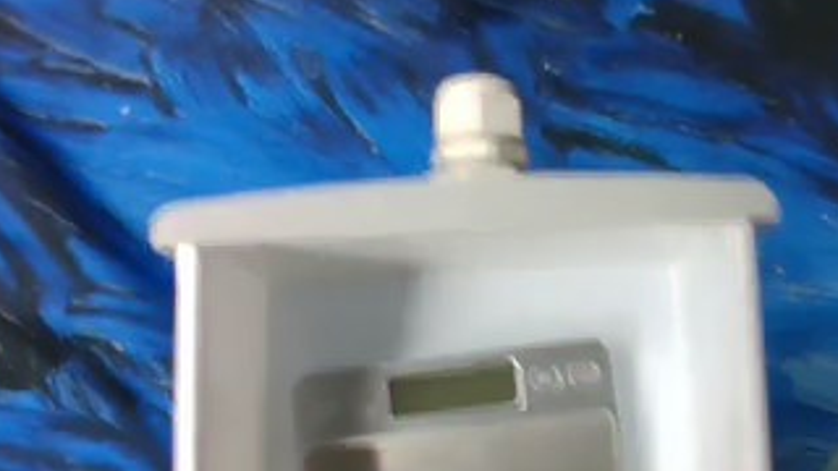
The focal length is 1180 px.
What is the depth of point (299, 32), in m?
0.514
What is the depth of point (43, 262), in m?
0.484
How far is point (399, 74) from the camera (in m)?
0.512
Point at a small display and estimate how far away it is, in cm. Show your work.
Position in the image: (475, 388)
Edges: (392, 397), (516, 381)
Size in the image = √((516 - 392)² + (397 - 381)²) = 125 px
True size ≈ 4.1 cm
Distance from the camera = focal length · true size / size in the image = 1180 · 4.1 / 125 = 38.7 cm
